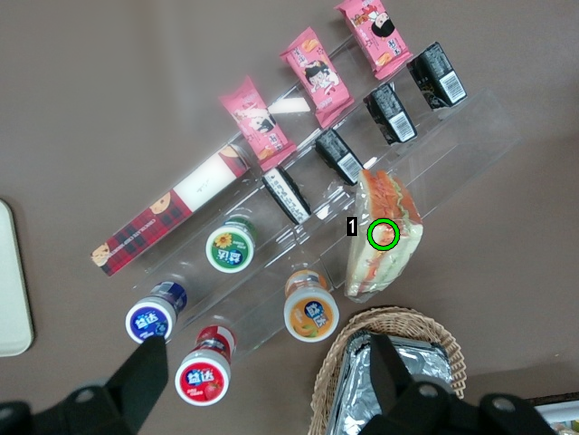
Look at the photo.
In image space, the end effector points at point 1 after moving up.
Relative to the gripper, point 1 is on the right.
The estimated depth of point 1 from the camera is 0.319 metres.
